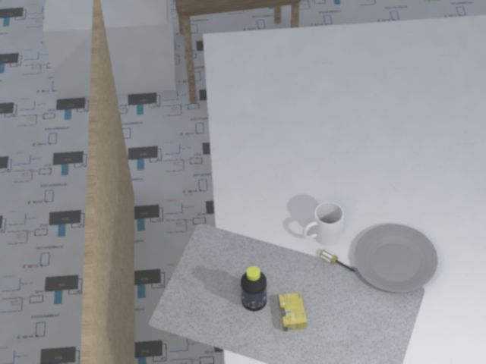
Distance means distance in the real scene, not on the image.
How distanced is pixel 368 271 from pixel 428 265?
14.3 centimetres

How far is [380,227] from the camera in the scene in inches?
97.70

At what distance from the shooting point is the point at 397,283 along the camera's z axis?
2394 mm

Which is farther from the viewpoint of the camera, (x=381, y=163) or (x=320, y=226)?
(x=381, y=163)

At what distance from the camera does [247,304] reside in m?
2.351

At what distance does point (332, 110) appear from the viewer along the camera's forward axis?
276.1 cm

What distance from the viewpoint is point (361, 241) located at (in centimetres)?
245.7

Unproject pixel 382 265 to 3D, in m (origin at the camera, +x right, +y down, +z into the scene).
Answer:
(0.332, 0.200, 2.432)

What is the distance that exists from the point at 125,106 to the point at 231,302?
1.583 m

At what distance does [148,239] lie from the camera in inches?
134.49

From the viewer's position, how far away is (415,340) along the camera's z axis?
7.572 ft

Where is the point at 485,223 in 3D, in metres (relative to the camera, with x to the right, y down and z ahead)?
(0.597, 0.102, 2.509)

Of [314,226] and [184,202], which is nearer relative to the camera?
[314,226]

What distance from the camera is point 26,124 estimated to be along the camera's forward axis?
147.99 inches

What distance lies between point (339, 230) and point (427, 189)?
11.34 inches

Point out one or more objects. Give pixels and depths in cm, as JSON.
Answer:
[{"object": "bottle", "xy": [254, 290], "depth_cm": 229.9}, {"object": "screwdriver", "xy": [332, 258], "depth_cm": 242.8}]

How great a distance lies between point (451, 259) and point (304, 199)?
39.2cm
